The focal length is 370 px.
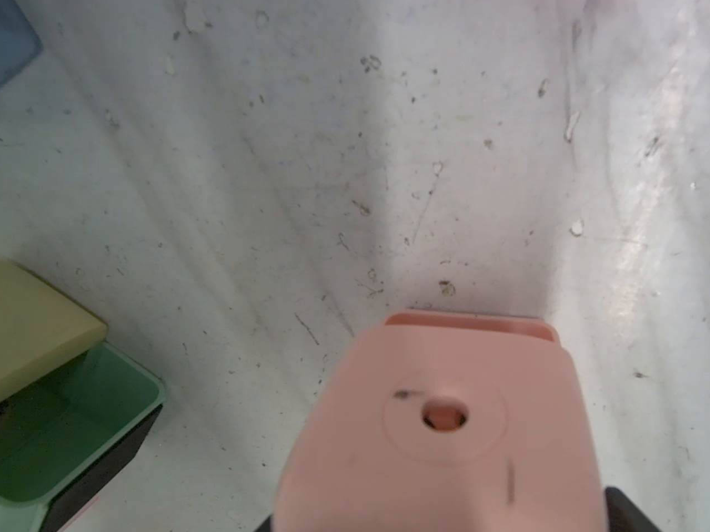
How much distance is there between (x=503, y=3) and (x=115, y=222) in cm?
13.2

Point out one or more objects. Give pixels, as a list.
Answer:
- pink pencil sharpener (441, 455)

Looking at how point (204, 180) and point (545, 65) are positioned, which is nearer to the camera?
point (545, 65)

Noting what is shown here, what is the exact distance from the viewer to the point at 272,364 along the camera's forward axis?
0.486 feet

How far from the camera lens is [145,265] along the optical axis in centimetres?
14.8

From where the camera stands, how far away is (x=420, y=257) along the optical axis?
113 millimetres

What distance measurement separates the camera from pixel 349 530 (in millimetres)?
61

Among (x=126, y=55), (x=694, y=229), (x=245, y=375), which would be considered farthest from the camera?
(x=245, y=375)

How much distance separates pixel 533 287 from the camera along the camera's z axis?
104 millimetres

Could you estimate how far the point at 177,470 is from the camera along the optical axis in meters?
0.192

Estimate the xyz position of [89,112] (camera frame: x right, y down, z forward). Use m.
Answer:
(-0.073, -0.041, 0.131)

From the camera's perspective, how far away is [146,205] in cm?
13.8

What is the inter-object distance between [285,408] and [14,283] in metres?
0.096

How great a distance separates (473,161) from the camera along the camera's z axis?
98mm

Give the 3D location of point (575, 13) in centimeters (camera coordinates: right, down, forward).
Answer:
(4.9, -5.3, 7.9)

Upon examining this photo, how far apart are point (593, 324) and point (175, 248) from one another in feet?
0.449

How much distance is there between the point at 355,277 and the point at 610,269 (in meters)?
0.077
